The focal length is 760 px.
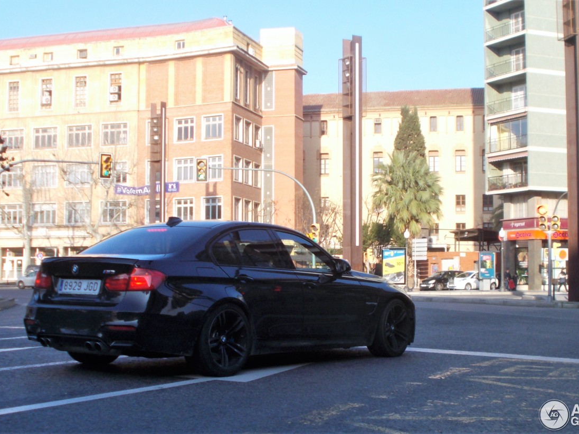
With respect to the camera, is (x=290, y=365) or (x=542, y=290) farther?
(x=542, y=290)

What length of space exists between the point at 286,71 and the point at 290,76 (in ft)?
1.89

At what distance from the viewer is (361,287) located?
836cm

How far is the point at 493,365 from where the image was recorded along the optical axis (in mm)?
7889

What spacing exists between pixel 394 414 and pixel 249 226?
2842 millimetres

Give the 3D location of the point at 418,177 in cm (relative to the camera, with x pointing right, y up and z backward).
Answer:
(902, 276, -5322)

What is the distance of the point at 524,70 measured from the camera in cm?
5345

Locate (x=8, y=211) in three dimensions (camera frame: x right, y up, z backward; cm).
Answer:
(-2479, 51, -6673)

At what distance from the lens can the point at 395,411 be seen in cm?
540

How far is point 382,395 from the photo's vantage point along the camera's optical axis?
601cm

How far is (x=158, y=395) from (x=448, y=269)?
63.4 metres

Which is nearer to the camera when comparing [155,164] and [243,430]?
[243,430]

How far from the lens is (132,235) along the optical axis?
7.29 metres

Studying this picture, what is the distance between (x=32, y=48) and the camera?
68939 millimetres

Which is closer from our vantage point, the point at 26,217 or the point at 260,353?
the point at 260,353

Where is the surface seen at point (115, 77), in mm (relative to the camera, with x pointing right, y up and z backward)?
(-15191, 12236, -66363)

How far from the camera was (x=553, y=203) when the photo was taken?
53914mm

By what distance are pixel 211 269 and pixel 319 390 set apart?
4.76ft

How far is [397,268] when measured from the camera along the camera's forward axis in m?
43.7

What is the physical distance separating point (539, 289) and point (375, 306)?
154 ft

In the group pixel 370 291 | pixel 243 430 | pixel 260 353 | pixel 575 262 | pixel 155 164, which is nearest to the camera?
pixel 243 430

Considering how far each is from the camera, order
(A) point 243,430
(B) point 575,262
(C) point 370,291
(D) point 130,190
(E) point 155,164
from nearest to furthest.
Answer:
(A) point 243,430 < (C) point 370,291 < (B) point 575,262 < (E) point 155,164 < (D) point 130,190

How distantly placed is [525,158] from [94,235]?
32871mm
